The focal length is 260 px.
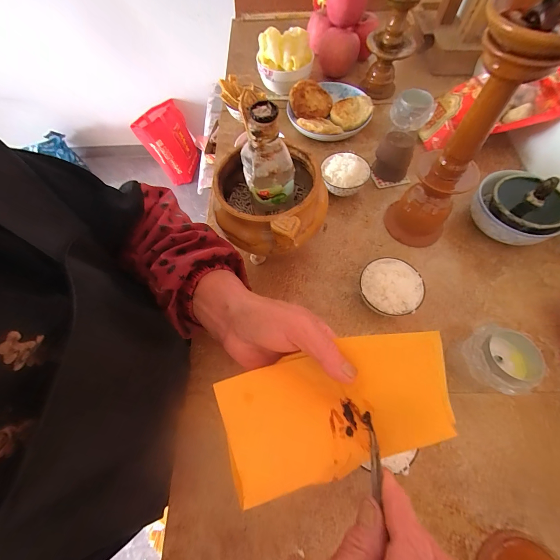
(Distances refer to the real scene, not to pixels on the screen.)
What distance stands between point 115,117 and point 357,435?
1.843 metres

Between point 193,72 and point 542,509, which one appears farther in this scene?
point 193,72

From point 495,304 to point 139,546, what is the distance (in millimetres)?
1339

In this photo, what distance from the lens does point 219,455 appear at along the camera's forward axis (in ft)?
1.037

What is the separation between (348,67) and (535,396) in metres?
0.756

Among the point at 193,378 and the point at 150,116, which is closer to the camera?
the point at 193,378

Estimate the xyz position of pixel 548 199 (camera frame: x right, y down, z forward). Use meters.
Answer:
(0.394, -0.118, 0.383)

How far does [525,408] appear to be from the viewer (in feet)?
1.068

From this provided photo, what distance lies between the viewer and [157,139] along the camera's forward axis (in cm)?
131.8

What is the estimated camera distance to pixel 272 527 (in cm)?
28.8

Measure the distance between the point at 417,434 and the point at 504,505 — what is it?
0.232 m

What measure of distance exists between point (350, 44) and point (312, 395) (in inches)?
28.79

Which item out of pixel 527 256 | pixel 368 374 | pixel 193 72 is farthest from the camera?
pixel 193 72

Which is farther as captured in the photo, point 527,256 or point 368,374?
point 527,256

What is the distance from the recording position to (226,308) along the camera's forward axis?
21.9 cm

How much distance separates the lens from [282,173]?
11.82 inches

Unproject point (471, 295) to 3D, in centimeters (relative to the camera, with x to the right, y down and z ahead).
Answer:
(28.9, 2.4, 39.4)

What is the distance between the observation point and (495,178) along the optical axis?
0.420 metres

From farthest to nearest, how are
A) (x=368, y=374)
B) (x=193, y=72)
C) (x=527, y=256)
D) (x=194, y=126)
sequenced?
(x=194, y=126)
(x=193, y=72)
(x=527, y=256)
(x=368, y=374)

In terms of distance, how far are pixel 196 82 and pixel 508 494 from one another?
1.751 m

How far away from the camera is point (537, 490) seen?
290mm

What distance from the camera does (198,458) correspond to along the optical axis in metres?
0.315

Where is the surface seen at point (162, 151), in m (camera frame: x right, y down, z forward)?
(-0.614, -0.670, 1.360)
